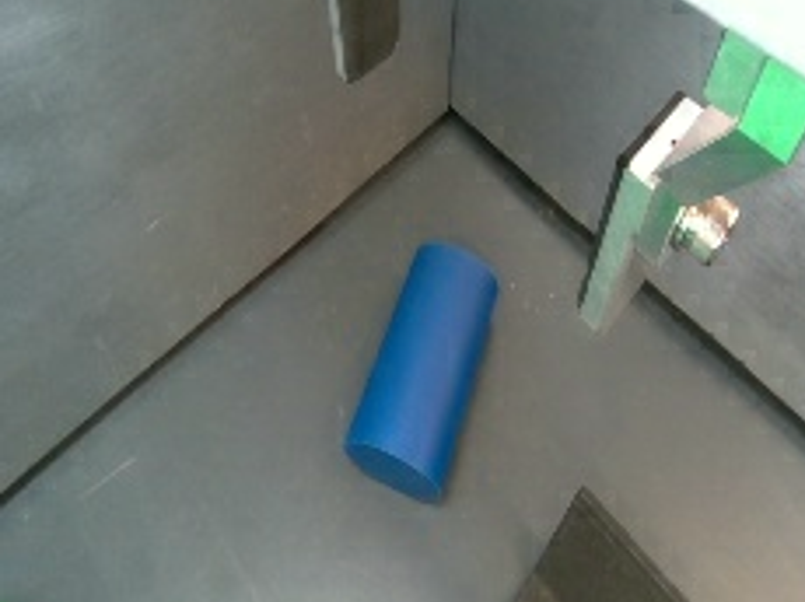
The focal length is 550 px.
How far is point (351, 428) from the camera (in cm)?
27.4
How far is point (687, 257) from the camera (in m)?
0.324
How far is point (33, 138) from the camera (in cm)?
27.8
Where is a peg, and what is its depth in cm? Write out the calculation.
Position in the image: (428, 369)
Opposite edges: (379, 356), (474, 383)
Apparent span = sqrt((474 - 379)**2 + (383 - 356)**2) = 99 px
True span ~ 5.1 cm
Depth = focal length * true span / apparent span = 550 * 5.1 / 99 = 28.3 cm
